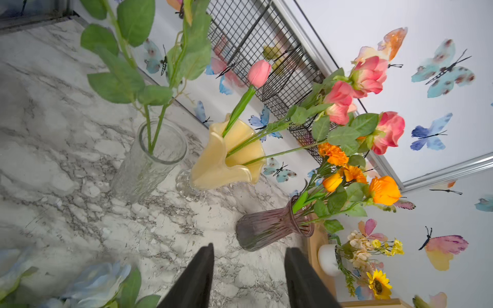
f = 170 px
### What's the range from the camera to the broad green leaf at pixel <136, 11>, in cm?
15.8cm

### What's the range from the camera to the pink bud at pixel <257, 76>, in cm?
30.6cm

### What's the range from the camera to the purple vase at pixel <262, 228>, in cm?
45.2cm

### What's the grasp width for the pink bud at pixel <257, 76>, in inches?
1.4in

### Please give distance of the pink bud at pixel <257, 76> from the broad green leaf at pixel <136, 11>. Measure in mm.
190mm

